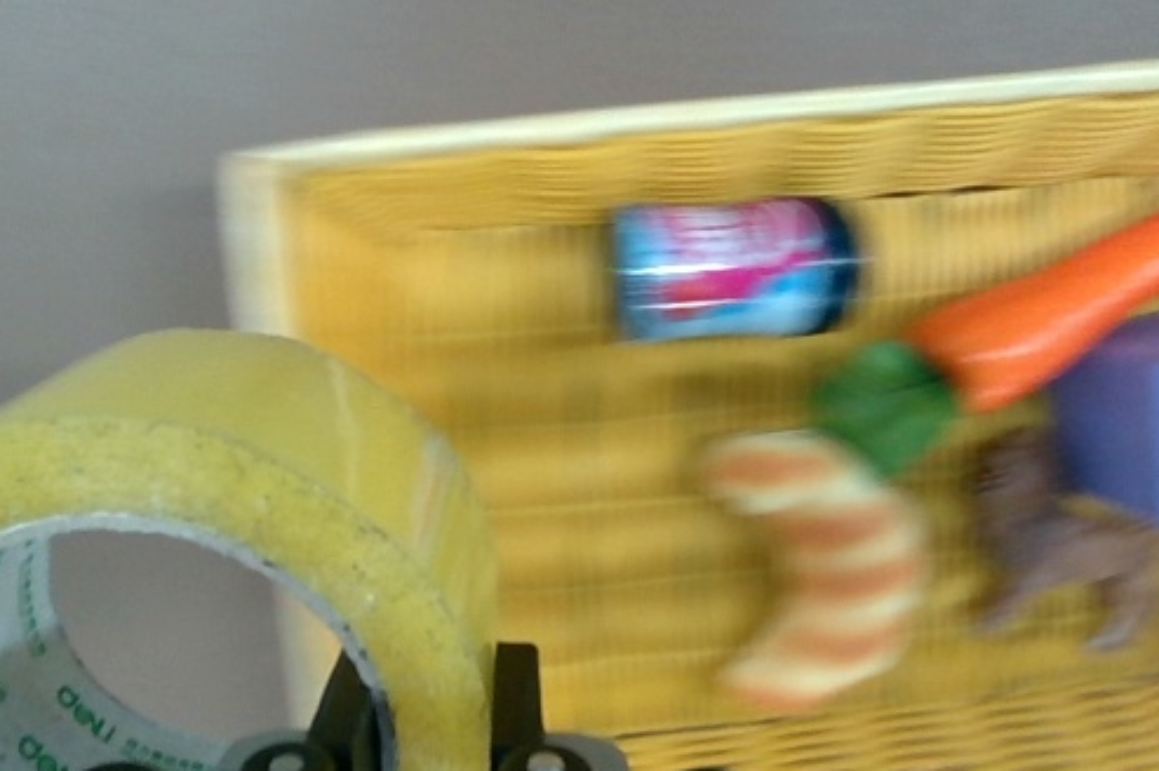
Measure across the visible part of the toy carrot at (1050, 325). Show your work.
Physical size ≈ 3.5 cm
Endpoints: (1022, 278), (1072, 363)
Apparent size = √((1072 - 1022)² + (363 - 278)²) = 99 px
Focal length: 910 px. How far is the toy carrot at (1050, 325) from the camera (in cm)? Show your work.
Distance from the camera = focal length · physical size / apparent size = 910 · 3.5 / 99 = 32.2 cm
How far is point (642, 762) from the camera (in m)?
0.38
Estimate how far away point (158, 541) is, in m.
0.35
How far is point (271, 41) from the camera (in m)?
0.32
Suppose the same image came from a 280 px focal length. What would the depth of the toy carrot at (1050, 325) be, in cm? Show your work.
Distance from the camera = focal length · physical size / apparent size = 280 · 3.5 / 99 = 9.9 cm
